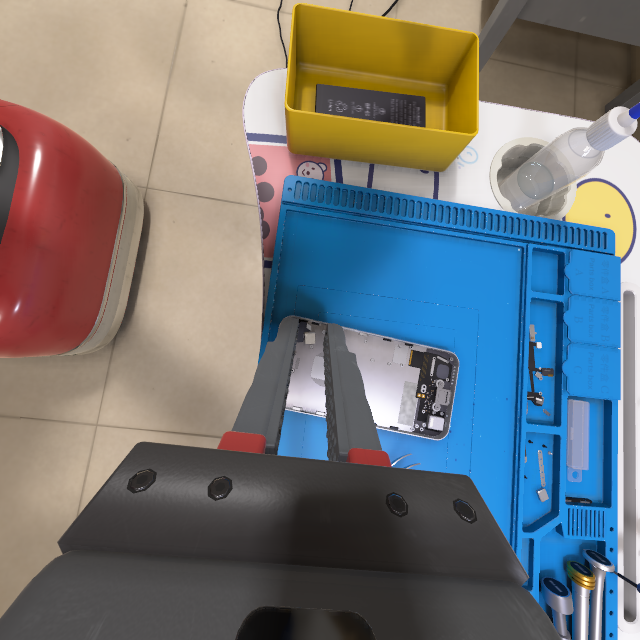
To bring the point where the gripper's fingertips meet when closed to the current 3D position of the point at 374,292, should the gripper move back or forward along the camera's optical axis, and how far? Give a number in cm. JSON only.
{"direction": "forward", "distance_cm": 2.9}

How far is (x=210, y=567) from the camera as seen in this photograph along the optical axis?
0.04 metres

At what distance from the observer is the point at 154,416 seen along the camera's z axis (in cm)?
58.8

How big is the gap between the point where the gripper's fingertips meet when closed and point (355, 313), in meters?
0.04

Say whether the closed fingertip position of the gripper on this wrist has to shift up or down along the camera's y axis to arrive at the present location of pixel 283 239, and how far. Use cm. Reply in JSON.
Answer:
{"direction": "up", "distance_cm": 7.2}

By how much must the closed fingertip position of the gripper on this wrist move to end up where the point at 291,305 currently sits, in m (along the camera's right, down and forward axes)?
(-0.016, -0.019, 0.022)

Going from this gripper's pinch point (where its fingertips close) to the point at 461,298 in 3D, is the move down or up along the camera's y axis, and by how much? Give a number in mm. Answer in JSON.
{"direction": "up", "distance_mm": 26}

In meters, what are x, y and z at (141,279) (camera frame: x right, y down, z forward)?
(-0.450, -0.102, 0.613)

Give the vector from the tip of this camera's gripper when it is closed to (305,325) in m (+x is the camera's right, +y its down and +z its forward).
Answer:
(-0.005, -0.004, 0.019)

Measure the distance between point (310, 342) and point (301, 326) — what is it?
0.01 metres

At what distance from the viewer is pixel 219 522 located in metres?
0.04

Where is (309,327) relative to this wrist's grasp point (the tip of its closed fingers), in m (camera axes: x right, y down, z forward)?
(-0.002, -0.002, 0.018)

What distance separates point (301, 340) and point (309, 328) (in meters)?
0.01

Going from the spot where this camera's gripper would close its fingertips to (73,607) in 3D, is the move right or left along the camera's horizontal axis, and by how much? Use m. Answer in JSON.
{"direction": "left", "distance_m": 0.027}

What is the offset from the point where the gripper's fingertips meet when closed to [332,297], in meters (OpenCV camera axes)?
(0.016, -0.026, 0.026)

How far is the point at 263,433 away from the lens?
0.244 feet

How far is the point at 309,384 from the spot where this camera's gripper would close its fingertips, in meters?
0.04

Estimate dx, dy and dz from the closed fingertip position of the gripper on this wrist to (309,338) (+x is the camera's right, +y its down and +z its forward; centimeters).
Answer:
(-0.2, 0.6, 1.5)

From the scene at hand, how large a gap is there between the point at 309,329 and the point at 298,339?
11 mm

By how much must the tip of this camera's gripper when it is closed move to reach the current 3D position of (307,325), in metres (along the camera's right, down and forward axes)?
(-0.004, -0.004, 0.018)
